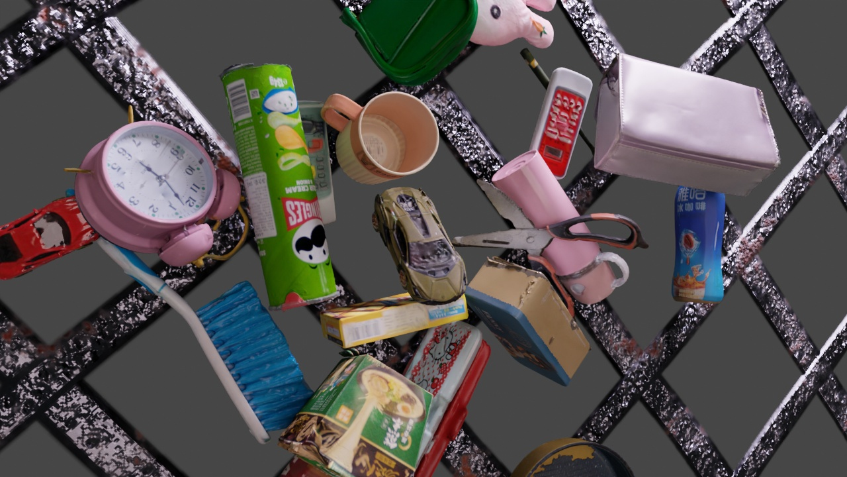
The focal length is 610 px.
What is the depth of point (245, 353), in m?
0.57
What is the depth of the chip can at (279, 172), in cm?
60.0
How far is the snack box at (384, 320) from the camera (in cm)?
65.1
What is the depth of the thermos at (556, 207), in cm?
73.7
